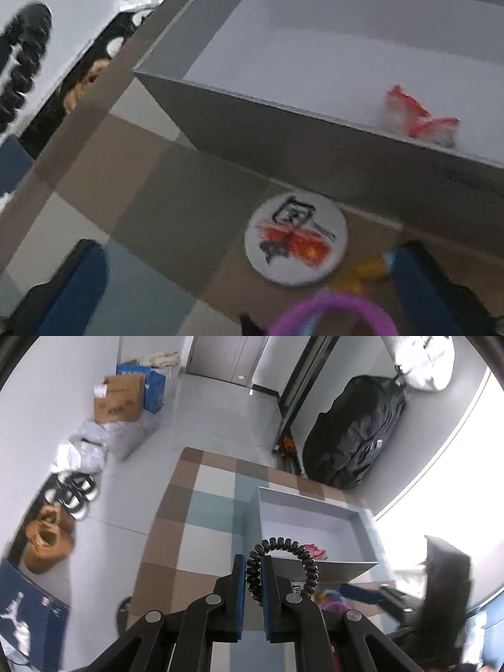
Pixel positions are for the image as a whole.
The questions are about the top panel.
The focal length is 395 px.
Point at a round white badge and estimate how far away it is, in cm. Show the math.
Pixel: (296, 241)
Edges: (243, 239), (348, 239)
Size in pixels = 348 - 243 = 105 px
Physical size ~ 4.2 cm
Distance from the camera = focal length * physical size / size in pixels = 395 * 4.2 / 105 = 15.8 cm
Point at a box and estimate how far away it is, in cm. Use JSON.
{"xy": [465, 190], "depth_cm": 10.5}
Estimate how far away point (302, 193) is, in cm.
17.0
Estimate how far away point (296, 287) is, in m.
0.148
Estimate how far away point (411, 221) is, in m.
0.142
